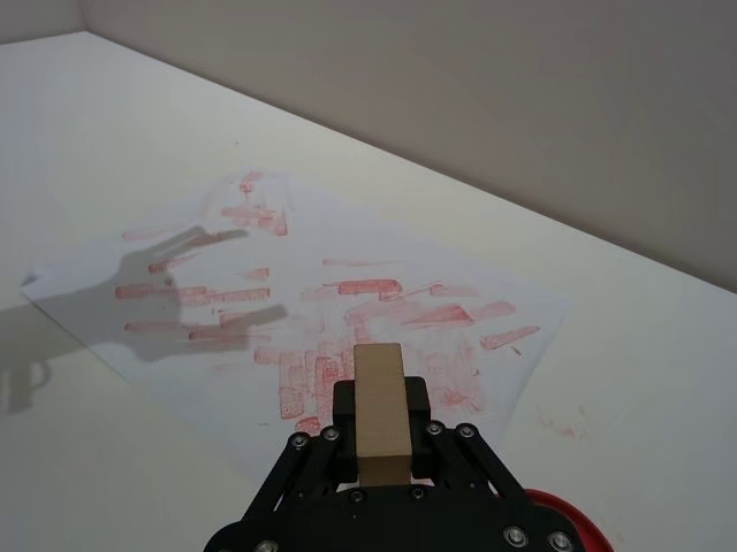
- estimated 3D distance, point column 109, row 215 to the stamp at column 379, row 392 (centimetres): 28.4
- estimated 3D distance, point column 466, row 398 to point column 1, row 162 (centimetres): 42.7
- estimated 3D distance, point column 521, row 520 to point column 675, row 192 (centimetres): 31.5
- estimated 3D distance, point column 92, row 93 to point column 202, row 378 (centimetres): 42.9
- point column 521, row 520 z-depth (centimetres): 10.0
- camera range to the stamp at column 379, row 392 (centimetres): 15.1
